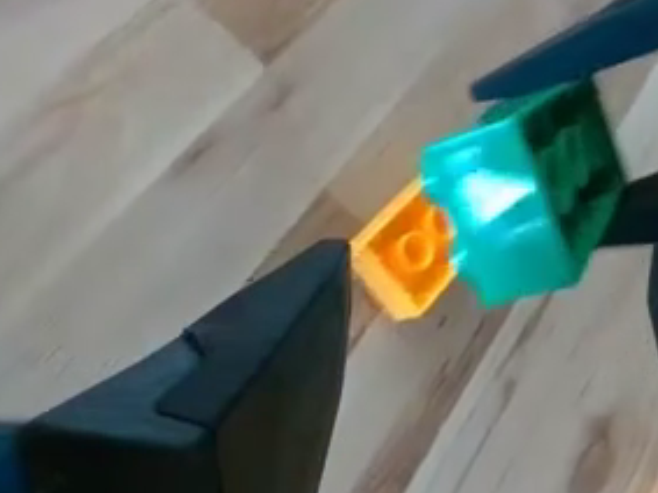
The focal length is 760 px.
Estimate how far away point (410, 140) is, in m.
0.297
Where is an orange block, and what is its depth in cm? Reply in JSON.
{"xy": [403, 247], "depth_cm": 25.9}
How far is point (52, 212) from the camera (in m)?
0.227
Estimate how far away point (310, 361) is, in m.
0.083
